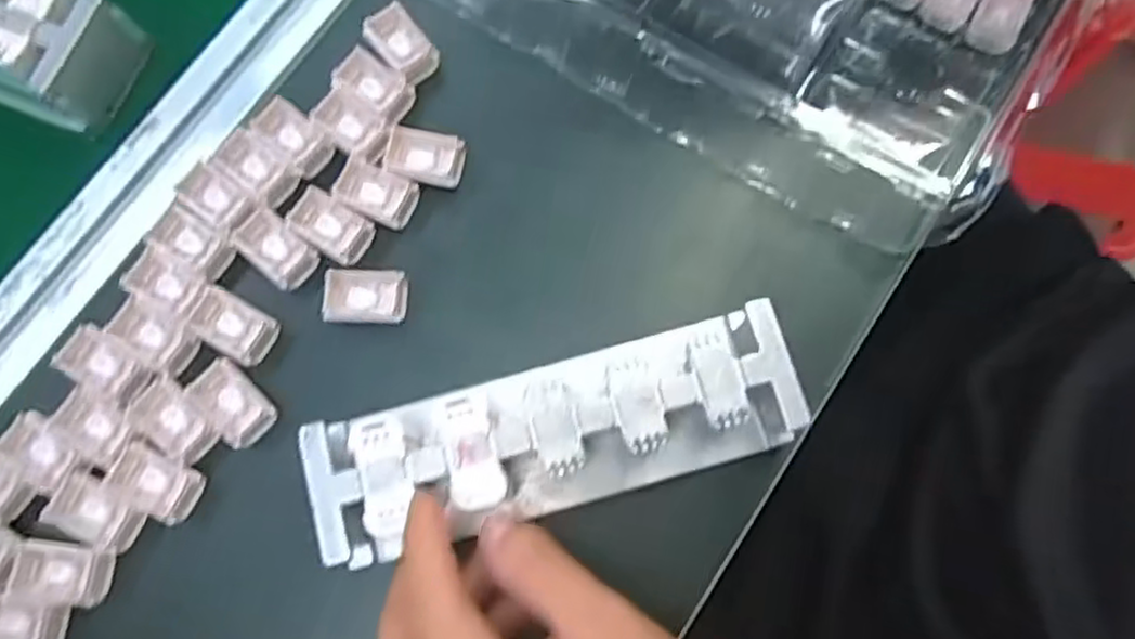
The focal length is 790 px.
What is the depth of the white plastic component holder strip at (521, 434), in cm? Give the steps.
Opposite edges: (310, 508), (796, 370)
Real size ≈ 20.1 cm
Apparent size = √((796 − 310)² + (508 − 370)²) = 505 px
Distance from the camera = focal length × real size / apparent size = 790 × 20.1 / 505 = 31.4 cm
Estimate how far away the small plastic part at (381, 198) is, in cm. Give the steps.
Opposite edges: (338, 176), (414, 211)
Real size ≈ 3.8 cm
Apparent size = √((414 − 338)² + (211 − 176)²) = 84 px
Distance from the camera = focal length × real size / apparent size = 790 × 3.8 / 84 = 35.7 cm
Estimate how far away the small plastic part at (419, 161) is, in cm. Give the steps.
Opposite edges: (386, 148), (464, 164)
Real size ≈ 3.7 cm
Apparent size = √((464 − 386)² + (164 − 148)²) = 80 px
Distance from the camera = focal length × real size / apparent size = 790 × 3.7 / 80 = 36.5 cm
